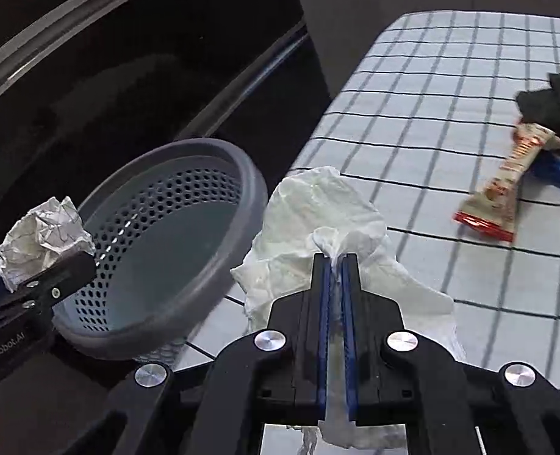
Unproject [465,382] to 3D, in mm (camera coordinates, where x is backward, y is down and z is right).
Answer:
(-63, 32, 35)

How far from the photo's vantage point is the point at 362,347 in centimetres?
8.1

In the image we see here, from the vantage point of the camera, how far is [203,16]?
0.598 meters

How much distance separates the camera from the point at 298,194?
0.475 feet

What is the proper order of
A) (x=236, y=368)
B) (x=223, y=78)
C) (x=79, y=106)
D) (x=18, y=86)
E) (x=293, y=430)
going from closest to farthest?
1. (x=236, y=368)
2. (x=293, y=430)
3. (x=18, y=86)
4. (x=79, y=106)
5. (x=223, y=78)

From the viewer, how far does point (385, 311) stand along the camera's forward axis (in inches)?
3.67

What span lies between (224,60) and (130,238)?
39.5 cm

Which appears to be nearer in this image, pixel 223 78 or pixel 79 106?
pixel 79 106

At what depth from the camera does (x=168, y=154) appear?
44.9 centimetres

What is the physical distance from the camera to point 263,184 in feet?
1.146

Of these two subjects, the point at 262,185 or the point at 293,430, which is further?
the point at 262,185

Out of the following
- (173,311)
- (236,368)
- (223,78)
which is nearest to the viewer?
(236,368)

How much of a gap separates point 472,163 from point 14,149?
1.757 ft

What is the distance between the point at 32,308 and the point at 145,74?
0.506m

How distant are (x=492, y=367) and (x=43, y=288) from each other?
0.243m

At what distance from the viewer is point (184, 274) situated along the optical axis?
555 millimetres

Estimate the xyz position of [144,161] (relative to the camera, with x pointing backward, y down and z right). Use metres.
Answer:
(-0.452, -0.079, -0.174)

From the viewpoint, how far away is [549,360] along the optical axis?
0.166 metres

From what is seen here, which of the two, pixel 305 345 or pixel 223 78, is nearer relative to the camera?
pixel 305 345

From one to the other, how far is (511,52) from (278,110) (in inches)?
21.99

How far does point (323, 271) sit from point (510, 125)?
0.957 feet

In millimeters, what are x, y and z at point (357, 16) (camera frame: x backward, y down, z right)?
(-1047, -675, 234)

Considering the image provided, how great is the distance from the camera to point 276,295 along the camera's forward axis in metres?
0.132
